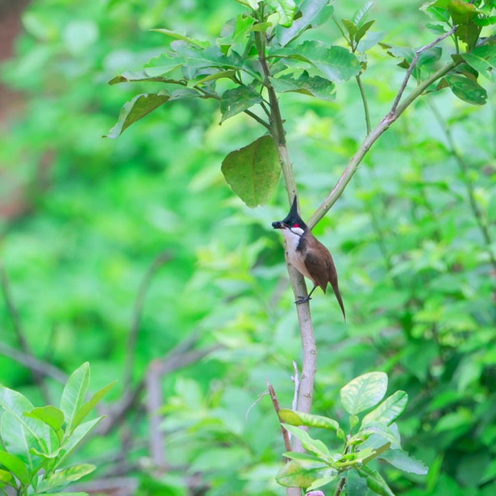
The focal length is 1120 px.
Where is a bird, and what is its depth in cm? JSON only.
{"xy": [308, 254], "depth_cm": 160.7}
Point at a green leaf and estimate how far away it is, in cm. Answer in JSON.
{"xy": [145, 107], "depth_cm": 150.5}
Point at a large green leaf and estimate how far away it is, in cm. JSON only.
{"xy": [253, 170], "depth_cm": 156.6}
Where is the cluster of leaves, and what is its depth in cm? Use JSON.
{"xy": [32, 442], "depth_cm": 154.1}
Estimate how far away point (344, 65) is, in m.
1.469
